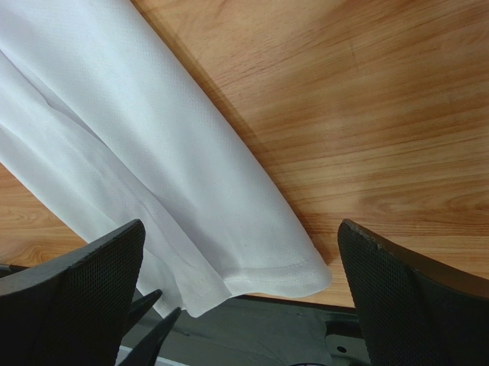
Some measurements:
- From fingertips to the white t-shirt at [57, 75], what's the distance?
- 14 centimetres
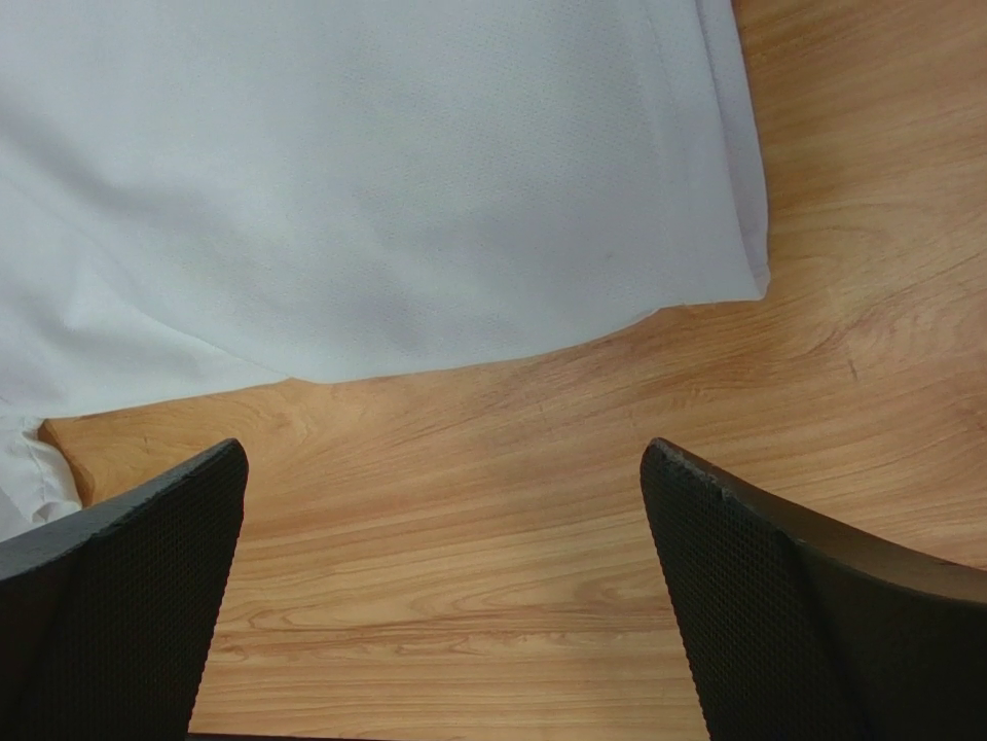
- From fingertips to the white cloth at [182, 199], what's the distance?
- 17 centimetres
